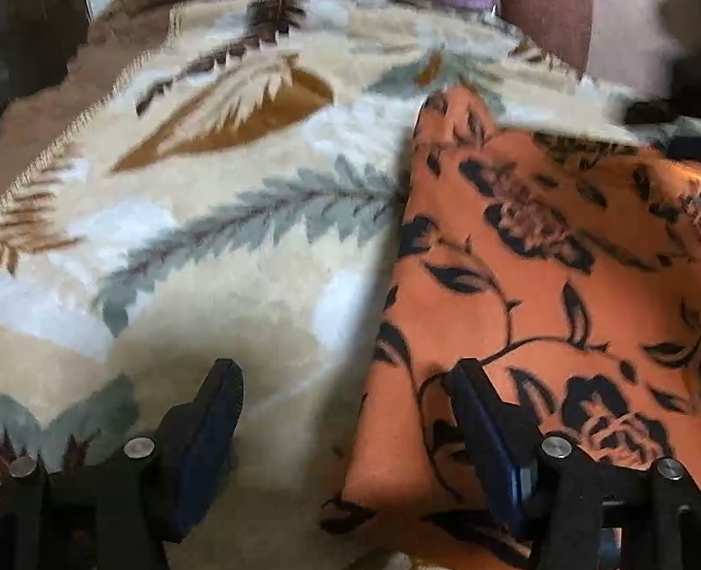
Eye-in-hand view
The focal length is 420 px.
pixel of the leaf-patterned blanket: (x=210, y=227)
